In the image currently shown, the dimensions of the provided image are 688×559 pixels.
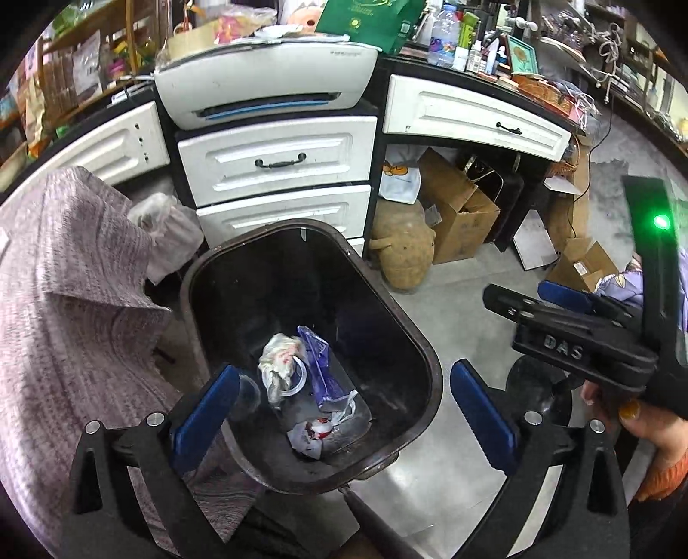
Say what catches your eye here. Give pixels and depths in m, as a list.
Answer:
- printer [267,82]: 0.341 m
- bin [424,357]: 0.239 m
- purple wrapper [318,366]: 0.491 m
- crumpled paper [280,361]: 0.471 m

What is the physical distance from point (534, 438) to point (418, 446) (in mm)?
722

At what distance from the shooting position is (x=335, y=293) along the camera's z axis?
1.258 feet

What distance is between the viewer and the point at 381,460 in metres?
0.178

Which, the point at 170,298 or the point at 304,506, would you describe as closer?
the point at 304,506

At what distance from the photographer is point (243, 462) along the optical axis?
0.559ft

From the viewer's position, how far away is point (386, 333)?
0.292 metres

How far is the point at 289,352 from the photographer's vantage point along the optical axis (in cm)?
48.6

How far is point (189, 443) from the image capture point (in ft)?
0.207

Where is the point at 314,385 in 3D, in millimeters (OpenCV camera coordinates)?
(-60, 188, 489)

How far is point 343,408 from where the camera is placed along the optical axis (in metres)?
0.473

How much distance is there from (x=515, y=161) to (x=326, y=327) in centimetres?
106.2

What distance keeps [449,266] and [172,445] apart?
43.92 inches

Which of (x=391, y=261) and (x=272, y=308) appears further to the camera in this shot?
(x=391, y=261)

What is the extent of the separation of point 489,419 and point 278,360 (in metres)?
0.446

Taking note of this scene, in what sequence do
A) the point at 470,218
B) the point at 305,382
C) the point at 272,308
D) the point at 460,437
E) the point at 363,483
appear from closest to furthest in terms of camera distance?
1. the point at 272,308
2. the point at 305,382
3. the point at 363,483
4. the point at 460,437
5. the point at 470,218

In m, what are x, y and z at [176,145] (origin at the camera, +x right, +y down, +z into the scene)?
(-0.349, -0.297, 0.405)

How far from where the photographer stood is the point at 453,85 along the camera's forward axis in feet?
1.435
